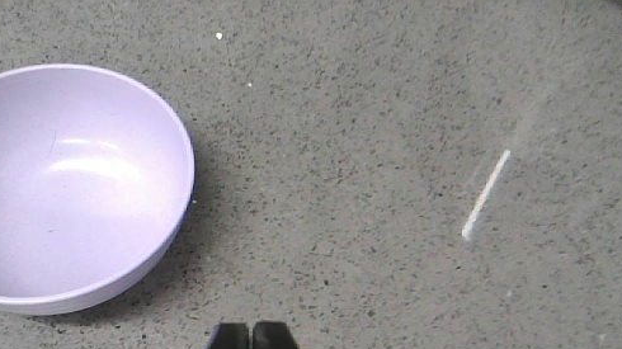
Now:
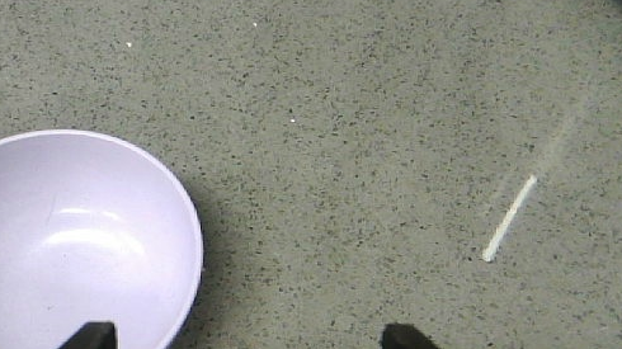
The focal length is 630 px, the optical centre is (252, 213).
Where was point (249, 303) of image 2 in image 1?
[236, 231]
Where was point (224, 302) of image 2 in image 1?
[213, 229]
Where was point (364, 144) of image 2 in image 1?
[345, 95]
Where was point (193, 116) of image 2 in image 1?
[185, 69]
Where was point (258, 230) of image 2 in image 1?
[245, 168]
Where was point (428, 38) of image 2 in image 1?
[405, 6]
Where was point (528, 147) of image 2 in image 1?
[496, 101]
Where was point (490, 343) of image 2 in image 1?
[458, 266]
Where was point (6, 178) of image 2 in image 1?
[13, 107]
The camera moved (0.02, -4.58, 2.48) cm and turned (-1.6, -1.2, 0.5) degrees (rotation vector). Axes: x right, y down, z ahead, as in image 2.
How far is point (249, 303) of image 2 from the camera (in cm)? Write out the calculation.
In image 1: (236, 231)
Lens distortion: small
Corrected for the turn = (236, 231) rotated by (1.6, 1.2, -0.5) degrees = (249, 213)
Parallax in y = 213 - 303 = -90 px
Pixels from centre = 213 - 213 = 0 px
Depth = (focal length × move down - pixels from centre × move ahead) / parallax = (630 × (-4.58) - 0 × 2.48) / (-90) = (-2885.4 - 0) / (-90) = -2885.4 / (-90) = 32.1 cm
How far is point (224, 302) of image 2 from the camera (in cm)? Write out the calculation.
In image 1: (213, 229)
Lens distortion: small
Corrected for the turn = (213, 229) rotated by (1.6, 1.2, -0.5) degrees = (226, 212)
Parallax in y = 212 - 302 = -90 px
Pixels from centre = 212 - 213 = -1 px
Depth = (focal length × move down - pixels from centre × move ahead) / parallax = (630 × (-4.58) - (-1) × 2.48) / (-90) = (-2885.4 - (-2.48)) / (-90) = -2882.92 / (-90) = 32.0 cm
